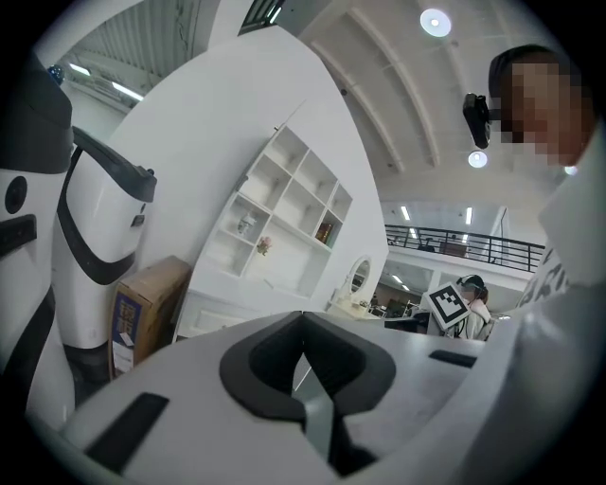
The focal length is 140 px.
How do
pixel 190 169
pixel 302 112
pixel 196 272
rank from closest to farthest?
1. pixel 196 272
2. pixel 190 169
3. pixel 302 112

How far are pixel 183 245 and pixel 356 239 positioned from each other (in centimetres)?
202.6

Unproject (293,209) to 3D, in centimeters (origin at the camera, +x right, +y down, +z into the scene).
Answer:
(-9.4, -32.0, 136.2)

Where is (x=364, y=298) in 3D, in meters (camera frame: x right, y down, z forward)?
(1.125, 1.030, 2.421)

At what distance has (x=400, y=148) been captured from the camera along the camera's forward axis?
428.0 cm

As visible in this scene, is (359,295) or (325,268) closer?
(325,268)

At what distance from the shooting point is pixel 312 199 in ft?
4.12

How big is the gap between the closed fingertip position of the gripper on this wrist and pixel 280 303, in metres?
0.85

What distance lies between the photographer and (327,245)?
142.9 centimetres

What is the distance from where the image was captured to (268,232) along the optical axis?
49.29 inches

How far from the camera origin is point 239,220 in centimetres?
109.1

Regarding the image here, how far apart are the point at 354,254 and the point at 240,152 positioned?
1.87 metres

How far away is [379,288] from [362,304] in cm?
496.7

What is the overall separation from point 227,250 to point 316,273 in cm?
85.4

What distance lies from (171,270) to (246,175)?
666 mm

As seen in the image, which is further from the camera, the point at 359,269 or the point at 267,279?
the point at 359,269

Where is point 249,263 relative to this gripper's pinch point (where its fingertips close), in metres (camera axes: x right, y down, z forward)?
(-0.420, 0.109, 0.955)

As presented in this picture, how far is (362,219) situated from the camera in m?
2.06

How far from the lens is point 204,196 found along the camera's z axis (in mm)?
920

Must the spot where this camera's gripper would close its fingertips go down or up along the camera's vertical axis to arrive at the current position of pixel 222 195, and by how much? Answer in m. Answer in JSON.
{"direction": "up", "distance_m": 0.417}

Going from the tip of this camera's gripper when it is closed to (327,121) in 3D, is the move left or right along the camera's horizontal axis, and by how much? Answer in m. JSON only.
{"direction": "right", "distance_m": 0.292}

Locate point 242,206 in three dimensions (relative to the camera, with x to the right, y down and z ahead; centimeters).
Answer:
(-48.4, -29.1, 109.2)

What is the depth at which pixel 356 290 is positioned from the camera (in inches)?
88.94

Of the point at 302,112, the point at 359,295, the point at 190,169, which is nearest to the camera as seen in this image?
the point at 190,169

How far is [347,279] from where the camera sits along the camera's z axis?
2.01 metres

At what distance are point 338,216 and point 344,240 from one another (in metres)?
0.46

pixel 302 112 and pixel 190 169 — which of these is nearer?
pixel 190 169
